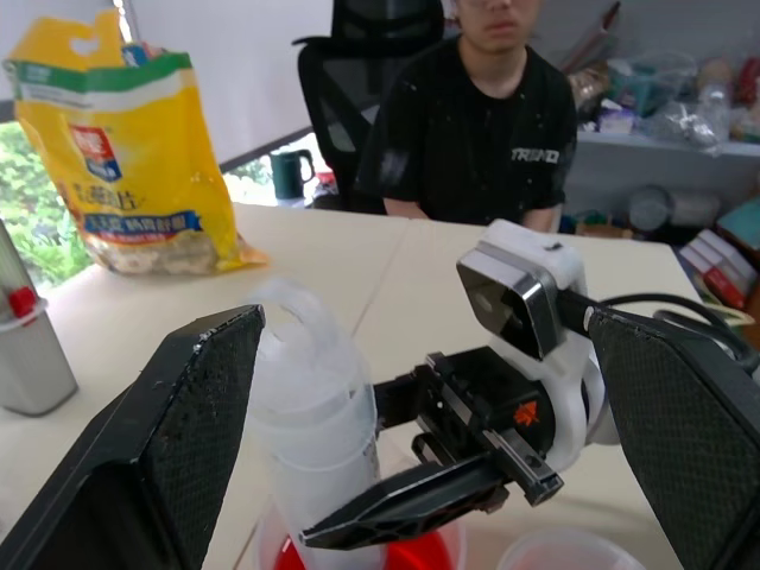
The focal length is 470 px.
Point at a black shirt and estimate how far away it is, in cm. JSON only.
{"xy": [469, 132], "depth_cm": 92.3}
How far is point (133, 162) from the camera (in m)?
0.47
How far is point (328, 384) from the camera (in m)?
0.15
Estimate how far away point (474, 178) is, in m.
0.97
